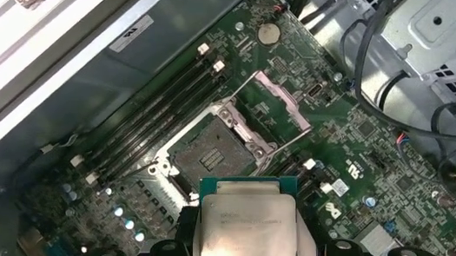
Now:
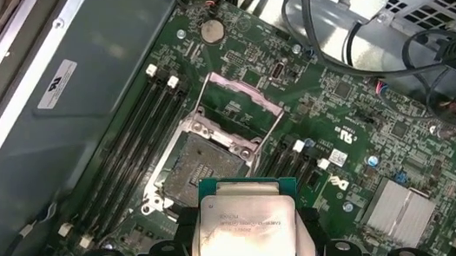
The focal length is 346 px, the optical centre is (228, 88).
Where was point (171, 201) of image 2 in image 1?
[177, 171]
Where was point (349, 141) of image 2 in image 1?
[355, 177]
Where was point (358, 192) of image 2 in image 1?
[346, 225]
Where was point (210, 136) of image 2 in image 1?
[233, 126]
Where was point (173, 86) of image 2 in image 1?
[217, 70]
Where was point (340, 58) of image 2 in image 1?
[373, 99]
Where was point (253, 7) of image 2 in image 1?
[311, 25]
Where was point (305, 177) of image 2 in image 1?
[304, 193]
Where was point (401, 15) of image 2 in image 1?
[444, 81]
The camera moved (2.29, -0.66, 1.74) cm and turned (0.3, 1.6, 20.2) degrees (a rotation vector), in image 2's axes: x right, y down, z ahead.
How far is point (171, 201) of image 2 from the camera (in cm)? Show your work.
Match in image 1: (177, 171)
Lens distortion: small
Corrected for the turn = (177, 171) rotated by (-0.3, -1.6, -20.2) degrees = (200, 187)
Parallax in x = 200 - 171 = 29 px
Pixels from centre = 200 - 228 = -28 px
Depth = (focal length * move right - pixels from centre * move ahead) / parallax = (346 * 2.29 - (-28) * 1.74) / 29 = (792.34 - (-48.72)) / 29 = 841.06 / 29 = 29.0 cm
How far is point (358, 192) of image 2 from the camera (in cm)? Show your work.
Match in image 1: (346, 225)
Lens distortion: small
Corrected for the turn = (346, 225) rotated by (-0.3, -1.6, -20.2) degrees = (376, 178)
Parallax in x = 376 - 358 = 18 px
Pixels from centre = 376 - 228 = 148 px
Depth = (focal length * move right - pixels from centre * move ahead) / parallax = (346 * 2.29 - 148 * 1.74) / 18 = (792.34 - 257.52) / 18 = 534.82 / 18 = 29.7 cm
